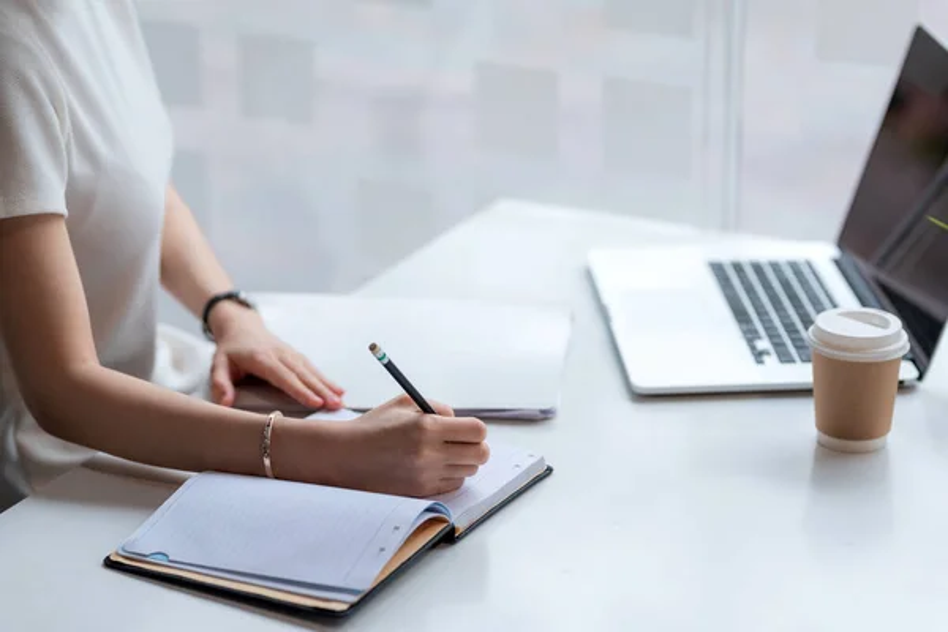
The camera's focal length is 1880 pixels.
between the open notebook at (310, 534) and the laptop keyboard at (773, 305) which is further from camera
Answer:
The laptop keyboard, by depth.
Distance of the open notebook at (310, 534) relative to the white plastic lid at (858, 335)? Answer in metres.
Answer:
0.47 m or so.
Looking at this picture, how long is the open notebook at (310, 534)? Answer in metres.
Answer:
0.33 m or so.
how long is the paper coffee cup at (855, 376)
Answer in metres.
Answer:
It measures roughly 0.11 m.
